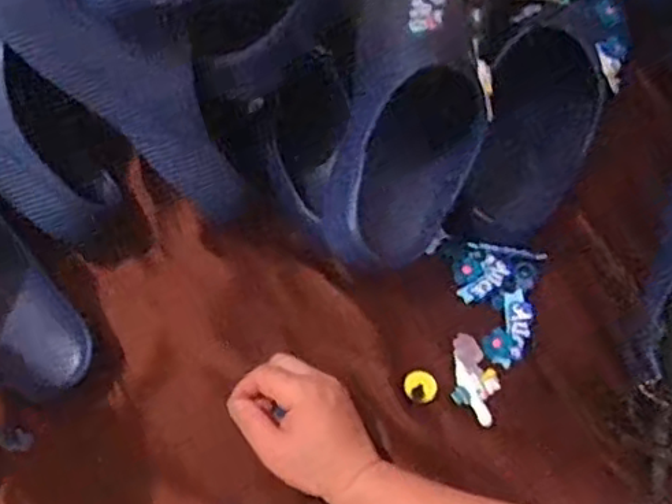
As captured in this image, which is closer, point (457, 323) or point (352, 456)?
point (352, 456)

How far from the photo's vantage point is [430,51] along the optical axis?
0.583 meters

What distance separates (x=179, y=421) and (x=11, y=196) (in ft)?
0.728

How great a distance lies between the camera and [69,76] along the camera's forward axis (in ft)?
1.810

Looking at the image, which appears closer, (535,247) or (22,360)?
(22,360)

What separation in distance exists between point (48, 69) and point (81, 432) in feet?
0.891

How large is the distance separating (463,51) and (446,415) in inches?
11.09

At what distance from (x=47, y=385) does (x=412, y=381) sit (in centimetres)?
28.5

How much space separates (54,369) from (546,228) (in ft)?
1.386

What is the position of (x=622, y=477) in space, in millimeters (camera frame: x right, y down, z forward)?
(212, 168, 584)

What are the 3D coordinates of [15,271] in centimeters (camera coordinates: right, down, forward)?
(-24.9, 1.5, 58.1)

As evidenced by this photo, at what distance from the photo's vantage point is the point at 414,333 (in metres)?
0.634

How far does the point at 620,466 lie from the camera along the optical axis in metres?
0.584

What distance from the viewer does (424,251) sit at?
0.656 meters

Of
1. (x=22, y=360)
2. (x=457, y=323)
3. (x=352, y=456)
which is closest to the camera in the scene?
(x=352, y=456)

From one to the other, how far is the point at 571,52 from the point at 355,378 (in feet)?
1.089

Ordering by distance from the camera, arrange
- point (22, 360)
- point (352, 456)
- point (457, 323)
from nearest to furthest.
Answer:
point (352, 456)
point (22, 360)
point (457, 323)

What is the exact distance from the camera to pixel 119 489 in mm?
559

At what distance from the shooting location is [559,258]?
2.190 feet

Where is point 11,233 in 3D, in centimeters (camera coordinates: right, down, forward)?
(-25.3, -1.5, 58.3)

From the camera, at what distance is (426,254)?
2.155 ft

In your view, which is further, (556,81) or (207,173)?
(556,81)

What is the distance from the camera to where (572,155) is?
65.9cm
